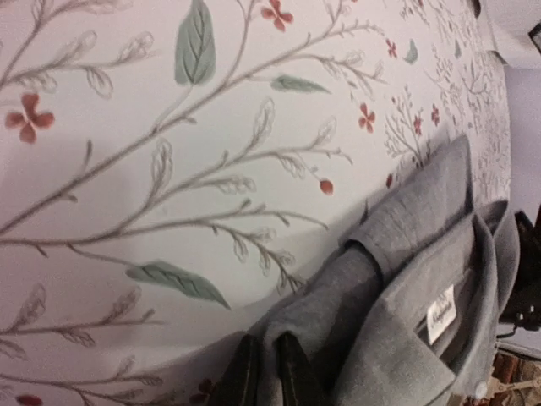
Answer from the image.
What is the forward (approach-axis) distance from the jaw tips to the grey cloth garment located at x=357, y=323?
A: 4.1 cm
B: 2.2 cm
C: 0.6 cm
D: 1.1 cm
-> B
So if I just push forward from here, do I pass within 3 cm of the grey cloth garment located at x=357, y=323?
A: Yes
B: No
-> B
